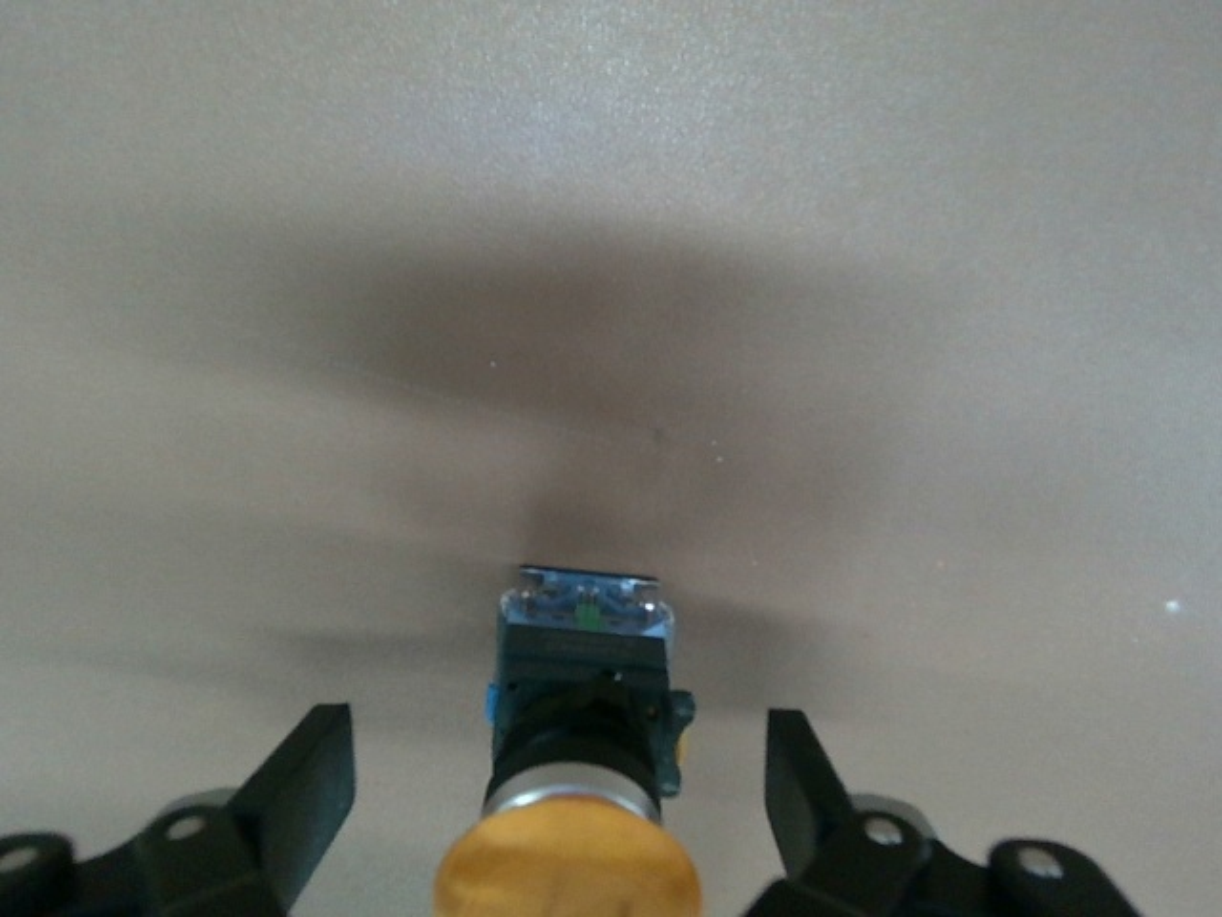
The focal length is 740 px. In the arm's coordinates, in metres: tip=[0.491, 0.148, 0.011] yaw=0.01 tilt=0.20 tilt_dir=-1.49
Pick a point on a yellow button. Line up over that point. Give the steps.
Yellow button: pixel (566, 870)
Spot straight below the gripper: (569, 691)
Gap right in the picture ~ 0.003 m
Gap up in the picture ~ 0.027 m (measured in the arm's xy plane; from this camera angle, the point appears below the landing spot)
Picture right, in the arm's axes = (cos(yaw), sin(yaw)) = (cos(0.01), sin(0.01)) = (1.000, 0.010)
Picture up, in the arm's axes = (-sin(yaw), cos(yaw)) = (-0.010, 1.000)
Move = gap right * picture right + gap up * picture up = 0.003 * (1.000, 0.010) + 0.027 * (-0.010, 1.000) = (0.003, 0.027) m
Target = tip + move = (0.491, 0.148) + (0.003, 0.027) = (0.494, 0.175) m
Length of the move = sqrt(0.003**2 + 0.027**2) = 0.027 m
Lined up before the move (within 0.02 m)? 0.027 >= 0.02, so no
